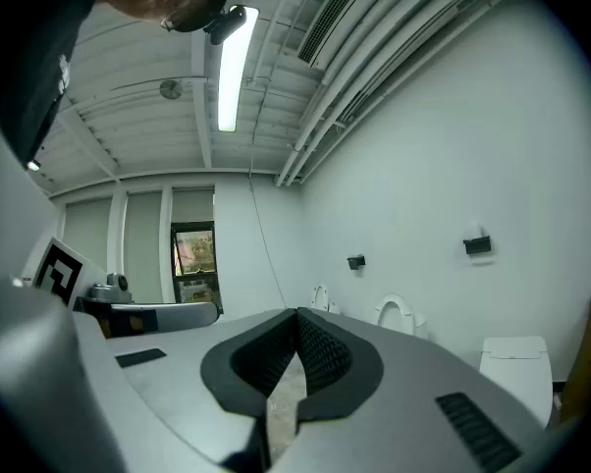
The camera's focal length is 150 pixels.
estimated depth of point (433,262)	86 centimetres
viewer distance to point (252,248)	226 centimetres
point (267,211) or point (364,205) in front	point (364,205)
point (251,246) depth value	227 centimetres
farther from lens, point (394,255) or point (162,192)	point (162,192)
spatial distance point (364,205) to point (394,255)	59 centimetres
